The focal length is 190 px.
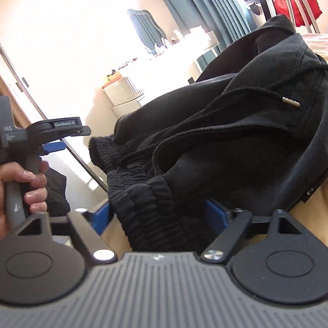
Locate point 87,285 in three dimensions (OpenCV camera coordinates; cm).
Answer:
(-2.2, 3.6, 4.4)

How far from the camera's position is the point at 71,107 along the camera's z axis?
1266 mm

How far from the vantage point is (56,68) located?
3.658 feet

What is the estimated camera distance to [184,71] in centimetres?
189.0

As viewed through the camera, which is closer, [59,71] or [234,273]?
[234,273]

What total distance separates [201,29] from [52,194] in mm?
1926

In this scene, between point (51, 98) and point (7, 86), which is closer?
point (7, 86)

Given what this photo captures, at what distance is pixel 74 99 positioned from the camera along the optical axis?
1.264 m

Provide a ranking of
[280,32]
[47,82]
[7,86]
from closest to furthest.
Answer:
[280,32] → [7,86] → [47,82]

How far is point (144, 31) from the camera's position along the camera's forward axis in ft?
4.833

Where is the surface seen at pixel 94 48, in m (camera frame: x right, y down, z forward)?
(-0.571, -0.947, 1.256)

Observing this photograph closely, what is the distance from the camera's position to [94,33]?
1.221m

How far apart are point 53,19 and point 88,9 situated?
13.36 inches

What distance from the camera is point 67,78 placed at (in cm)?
119.0

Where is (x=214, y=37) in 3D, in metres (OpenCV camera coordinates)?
(0.512, -1.256, 1.521)

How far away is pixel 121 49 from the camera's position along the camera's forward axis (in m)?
1.402

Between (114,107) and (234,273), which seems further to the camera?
(114,107)

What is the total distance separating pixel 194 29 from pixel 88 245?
6.759 ft

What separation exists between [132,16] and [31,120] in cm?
134.2

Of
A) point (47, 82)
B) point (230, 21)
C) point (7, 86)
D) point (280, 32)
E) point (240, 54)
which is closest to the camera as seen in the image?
point (280, 32)

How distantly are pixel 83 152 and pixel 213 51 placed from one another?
156.9 centimetres

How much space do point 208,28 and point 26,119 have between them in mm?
1880

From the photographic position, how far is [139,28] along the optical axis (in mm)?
1423
